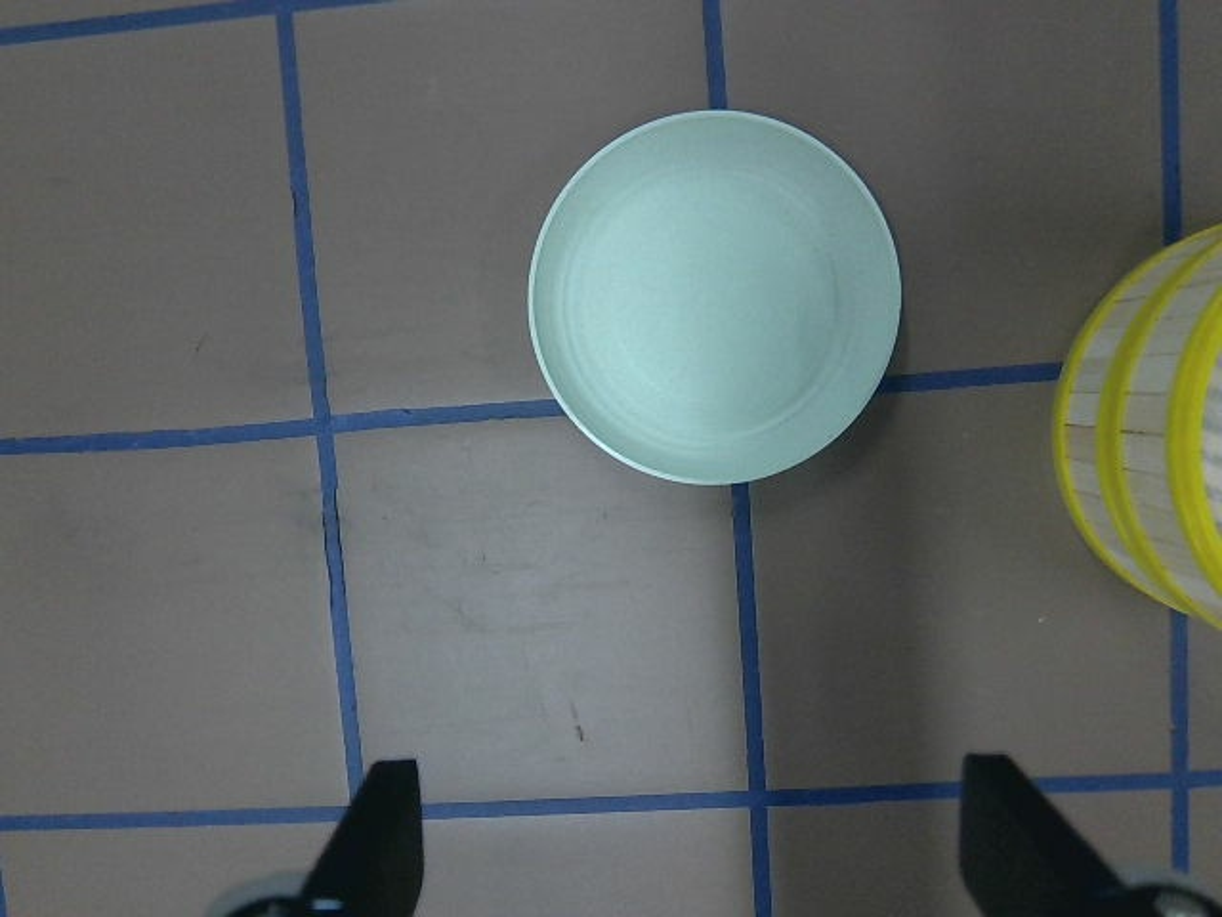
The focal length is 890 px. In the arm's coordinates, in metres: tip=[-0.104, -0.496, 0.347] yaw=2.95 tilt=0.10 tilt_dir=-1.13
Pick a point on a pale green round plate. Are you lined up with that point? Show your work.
Pale green round plate: at (715, 268)
Going straight down, the gripper lands at: (679, 540)
Error right in the image: about 0.022 m
Error up in the image: about 0.154 m
Image right, in the arm's axes = (cos(yaw), sin(yaw)) = (cos(2.95), sin(2.95)) = (-0.982, 0.190)
Image up, in the arm's axes = (-sin(yaw), cos(yaw)) = (-0.190, -0.982)
Move = error right * image right + error up * image up = 0.022 * (-0.982, 0.190) + 0.154 * (-0.190, -0.982) = (-0.051, -0.147) m
New position = tip + move = (-0.104, -0.496) + (-0.051, -0.147) = (-0.155, -0.643) m
Distance to move = sqrt((-0.051)^2 + (-0.147)^2) = 0.156 m
Lined up (within 0.02 m)? 0.156 >= 0.02, so no
